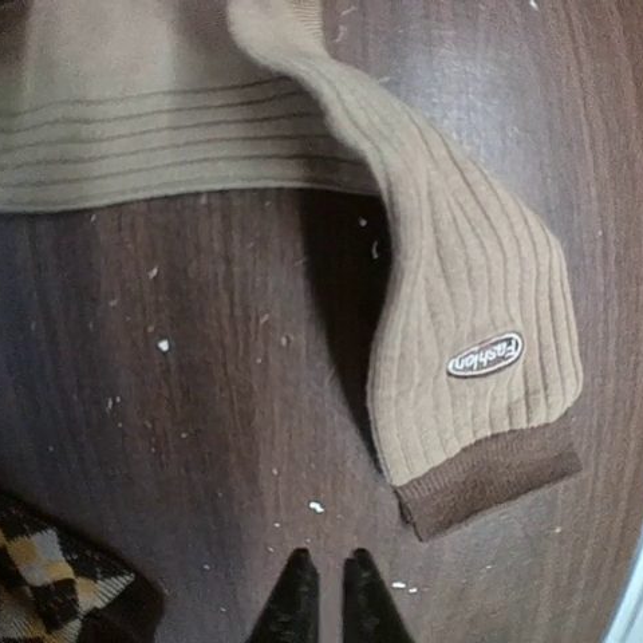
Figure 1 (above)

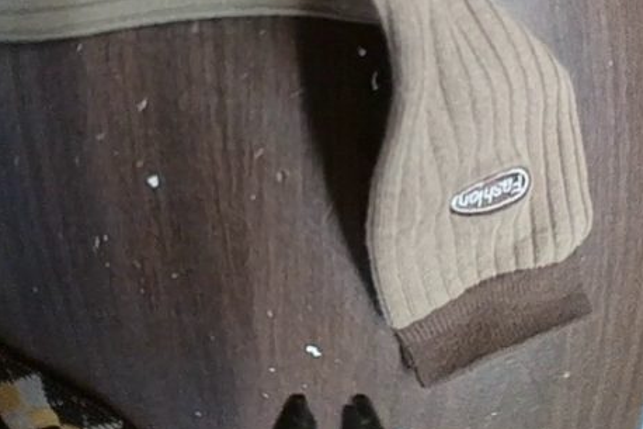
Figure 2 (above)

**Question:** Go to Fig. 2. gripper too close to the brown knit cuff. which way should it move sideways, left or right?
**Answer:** Left

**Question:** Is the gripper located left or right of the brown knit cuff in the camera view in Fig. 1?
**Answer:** Left

